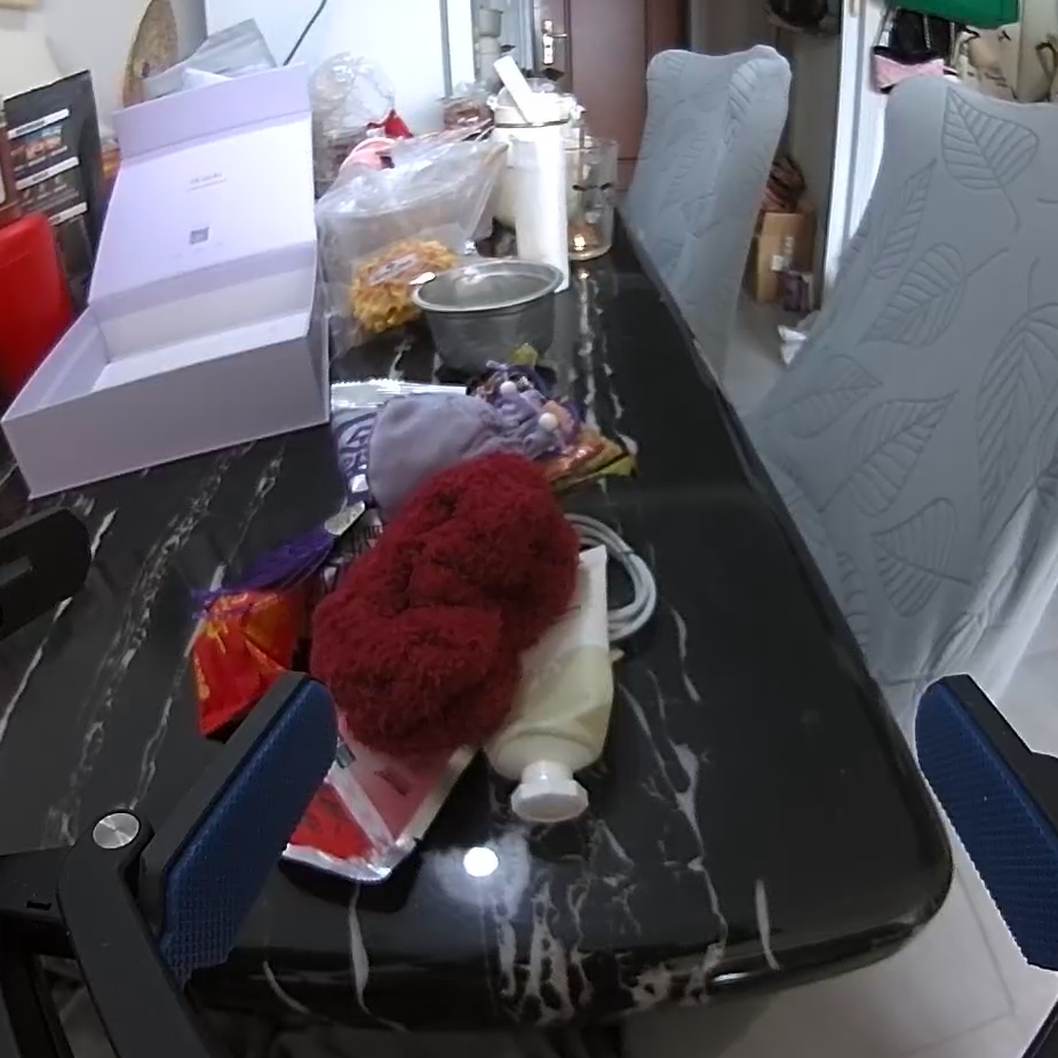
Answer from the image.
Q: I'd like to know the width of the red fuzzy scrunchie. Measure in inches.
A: About 2.4 in.
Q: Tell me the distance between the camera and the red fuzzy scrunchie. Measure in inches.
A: About 7.6 in.
